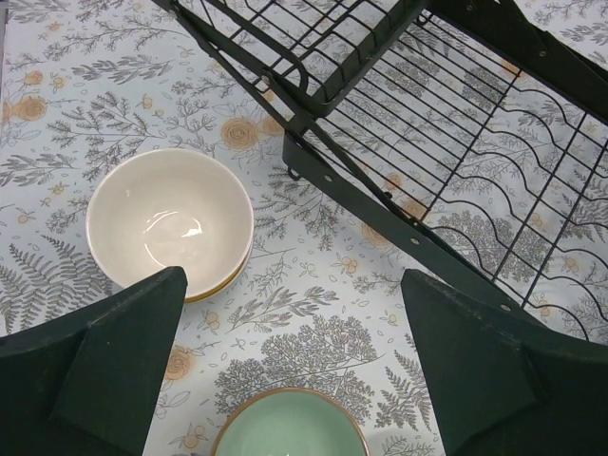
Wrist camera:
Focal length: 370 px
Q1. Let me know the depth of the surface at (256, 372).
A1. Its depth is about 341 mm.

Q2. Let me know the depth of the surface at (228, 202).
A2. Its depth is about 296 mm.

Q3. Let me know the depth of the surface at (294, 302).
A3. Its depth is about 362 mm.

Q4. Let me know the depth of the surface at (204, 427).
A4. Its depth is about 325 mm.

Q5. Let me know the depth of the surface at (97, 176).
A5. Its depth is about 379 mm.

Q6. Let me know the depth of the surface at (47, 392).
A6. Its depth is about 69 mm.

